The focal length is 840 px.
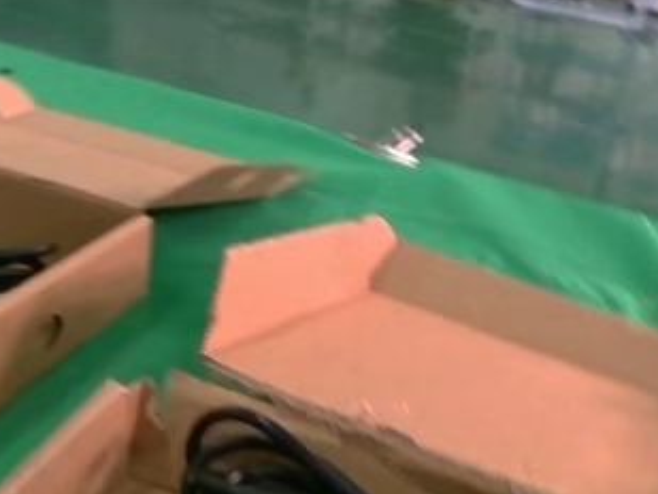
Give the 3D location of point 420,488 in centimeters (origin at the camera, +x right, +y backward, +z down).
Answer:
(3.8, -34.2, 10.1)

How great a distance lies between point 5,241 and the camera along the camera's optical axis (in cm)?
54.1

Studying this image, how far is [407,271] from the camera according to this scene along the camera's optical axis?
0.548 meters

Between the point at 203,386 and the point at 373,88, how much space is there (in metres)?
2.936

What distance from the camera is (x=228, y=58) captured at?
3362 mm

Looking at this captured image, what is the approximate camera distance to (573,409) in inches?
17.17

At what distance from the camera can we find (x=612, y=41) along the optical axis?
416.2 centimetres

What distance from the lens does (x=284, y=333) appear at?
455mm

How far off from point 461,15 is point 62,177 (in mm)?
4014

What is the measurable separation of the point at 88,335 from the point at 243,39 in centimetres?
327.0

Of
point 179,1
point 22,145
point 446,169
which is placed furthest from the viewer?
point 179,1

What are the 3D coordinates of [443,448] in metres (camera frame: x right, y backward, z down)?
(0.054, -0.387, 0.095)

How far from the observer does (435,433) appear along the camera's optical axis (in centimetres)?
39.7

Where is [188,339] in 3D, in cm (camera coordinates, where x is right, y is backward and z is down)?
(-7.7, -48.2, 5.3)

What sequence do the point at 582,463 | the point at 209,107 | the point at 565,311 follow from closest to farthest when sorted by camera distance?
the point at 582,463 → the point at 565,311 → the point at 209,107

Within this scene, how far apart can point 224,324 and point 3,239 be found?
0.636 ft

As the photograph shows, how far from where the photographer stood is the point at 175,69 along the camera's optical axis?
10.504 feet

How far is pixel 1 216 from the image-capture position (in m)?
0.537

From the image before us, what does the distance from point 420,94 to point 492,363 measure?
2823 mm

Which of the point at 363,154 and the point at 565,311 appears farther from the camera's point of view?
the point at 363,154

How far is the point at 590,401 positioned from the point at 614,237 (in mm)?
236

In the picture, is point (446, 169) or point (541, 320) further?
point (446, 169)

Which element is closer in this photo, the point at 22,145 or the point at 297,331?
the point at 297,331
